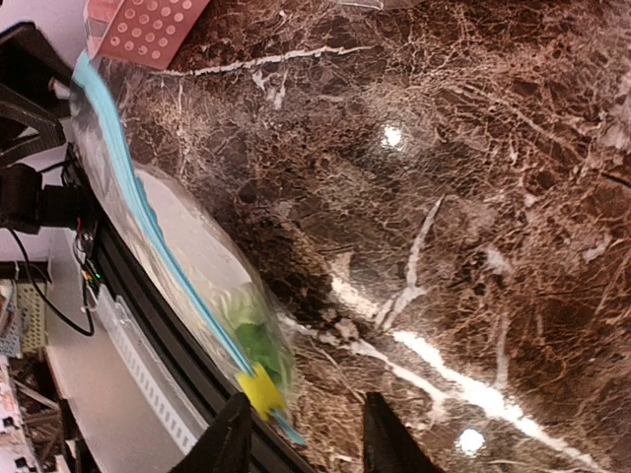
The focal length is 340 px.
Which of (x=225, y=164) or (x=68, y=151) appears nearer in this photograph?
(x=225, y=164)

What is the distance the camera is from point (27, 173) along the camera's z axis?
33.9 cm

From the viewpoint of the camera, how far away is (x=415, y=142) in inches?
6.16

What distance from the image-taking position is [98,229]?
0.381m

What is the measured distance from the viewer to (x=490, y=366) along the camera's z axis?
0.131 m

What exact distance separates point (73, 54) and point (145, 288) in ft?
1.602

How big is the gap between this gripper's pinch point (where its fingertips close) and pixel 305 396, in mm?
107

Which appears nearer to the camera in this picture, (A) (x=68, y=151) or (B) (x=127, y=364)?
(B) (x=127, y=364)

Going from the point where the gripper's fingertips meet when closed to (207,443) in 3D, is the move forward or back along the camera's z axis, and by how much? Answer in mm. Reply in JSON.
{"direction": "back", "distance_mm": 29}

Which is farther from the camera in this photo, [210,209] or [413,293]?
[210,209]

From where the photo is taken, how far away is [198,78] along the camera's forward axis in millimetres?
267

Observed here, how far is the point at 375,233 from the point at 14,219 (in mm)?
436

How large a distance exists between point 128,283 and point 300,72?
27.6 centimetres

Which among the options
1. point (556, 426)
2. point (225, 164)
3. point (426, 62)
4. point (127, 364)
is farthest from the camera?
point (127, 364)

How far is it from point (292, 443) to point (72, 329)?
1.617 feet

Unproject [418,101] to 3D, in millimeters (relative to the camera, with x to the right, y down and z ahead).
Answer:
(57, -69, 155)

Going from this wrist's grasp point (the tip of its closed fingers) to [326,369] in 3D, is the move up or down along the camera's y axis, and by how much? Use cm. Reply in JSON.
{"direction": "down", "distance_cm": 2.3}

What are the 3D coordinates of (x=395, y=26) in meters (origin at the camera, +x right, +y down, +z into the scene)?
(0.051, -0.119, 0.161)

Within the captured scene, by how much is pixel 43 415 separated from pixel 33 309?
9.532 ft

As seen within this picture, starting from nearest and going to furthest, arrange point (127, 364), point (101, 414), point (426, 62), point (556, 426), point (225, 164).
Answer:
point (556, 426)
point (426, 62)
point (225, 164)
point (127, 364)
point (101, 414)

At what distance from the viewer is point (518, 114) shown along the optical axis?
0.413ft

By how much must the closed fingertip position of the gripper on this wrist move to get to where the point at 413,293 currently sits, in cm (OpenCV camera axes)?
(5.1, -2.5, 6.2)

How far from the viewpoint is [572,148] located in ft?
0.366

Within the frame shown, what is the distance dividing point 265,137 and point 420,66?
0.108 meters

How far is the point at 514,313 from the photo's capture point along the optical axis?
12.6 centimetres

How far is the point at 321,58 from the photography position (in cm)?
19.0

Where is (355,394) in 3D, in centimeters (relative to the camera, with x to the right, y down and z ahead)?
(2.7, 8.6, 17.1)
